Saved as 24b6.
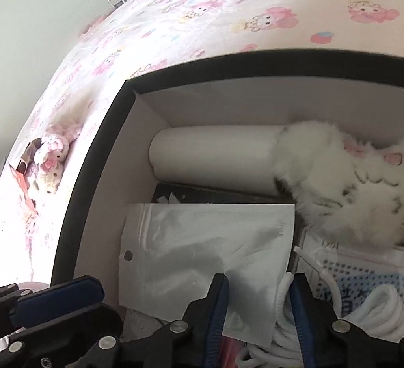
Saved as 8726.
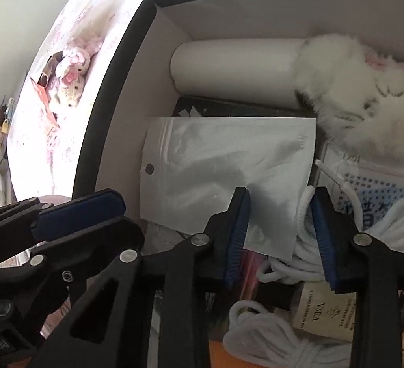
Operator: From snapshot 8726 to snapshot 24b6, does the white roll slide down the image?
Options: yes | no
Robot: yes
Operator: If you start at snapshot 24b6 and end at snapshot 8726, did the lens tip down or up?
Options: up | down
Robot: down
